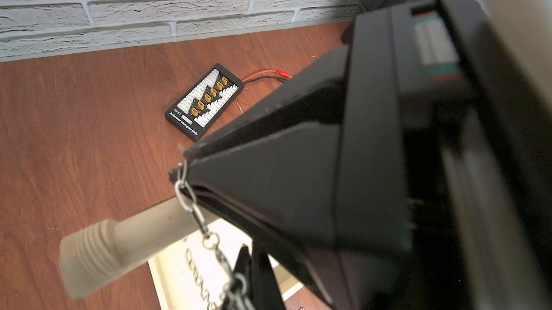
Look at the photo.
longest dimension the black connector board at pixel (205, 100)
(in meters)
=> Around 0.142 m.
